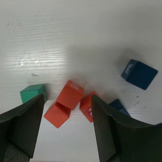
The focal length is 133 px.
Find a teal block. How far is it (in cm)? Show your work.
Position in the image: (32, 92)
Edge pixels: (20, 96), (46, 92)
Size in the image = sqrt((46 - 20)^2 + (96 - 92)^2) = 26 px
Physical size ≈ 4.0 cm
Distance from the camera = focal length * physical size / size in the image = 133 * 4.0 / 26 = 20.5 cm
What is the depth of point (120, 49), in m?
0.193
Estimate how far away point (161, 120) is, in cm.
21.3
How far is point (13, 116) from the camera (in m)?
0.082
